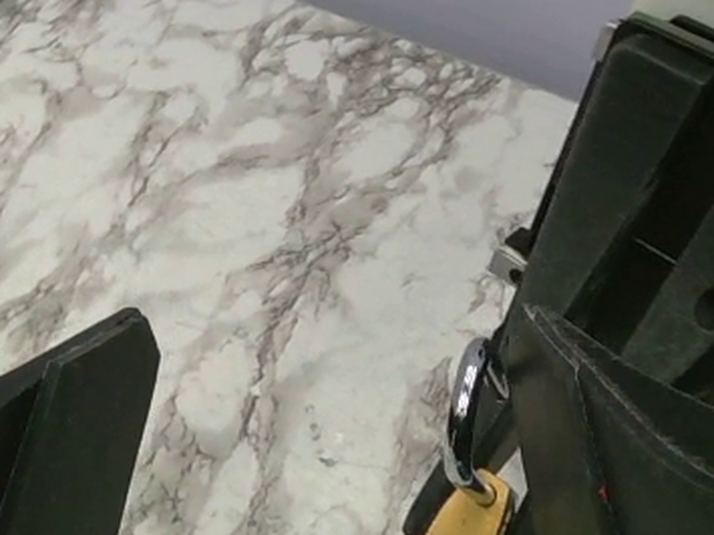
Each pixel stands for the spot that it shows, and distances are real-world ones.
[request] Measure how far the point at (369, 161) and the point at (684, 459) are from each other.
[reply] 571 millimeters or so.
[request] Measure how far the point at (288, 413) and the point at (399, 67) are from each other.
[reply] 349 millimeters or so.
[request] Measure how far the point at (73, 210) and the point at (298, 186) are from each other.
[reply] 169 millimeters or so.
[request] For my depth test, please say which of the point at (298, 186) and the point at (684, 459) is the farther object.
[reply] The more distant is the point at (298, 186).
[request] Which sits further from the lens, the point at (399, 67) or the point at (288, 413)?
[reply] The point at (399, 67) is further away.
[request] Which is the more faraway one, the point at (369, 161) or the point at (107, 344)?
[reply] The point at (369, 161), by depth.
[request] Along the viewing direction, how far away is the point at (73, 210)?
[reply] It's about 586 millimeters away.
